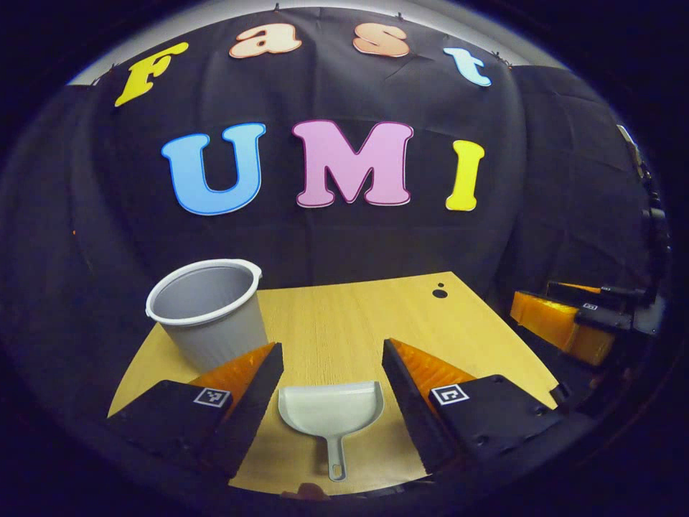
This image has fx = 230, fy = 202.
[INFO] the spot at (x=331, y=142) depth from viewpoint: 18.8 inches
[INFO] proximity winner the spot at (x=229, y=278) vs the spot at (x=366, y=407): The spot at (x=366, y=407)
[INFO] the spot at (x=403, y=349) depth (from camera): 5.1 inches
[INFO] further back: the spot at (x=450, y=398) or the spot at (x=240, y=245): The spot at (x=240, y=245)
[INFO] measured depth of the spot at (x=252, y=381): 3.6 inches
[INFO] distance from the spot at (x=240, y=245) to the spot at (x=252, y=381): 21.1 inches
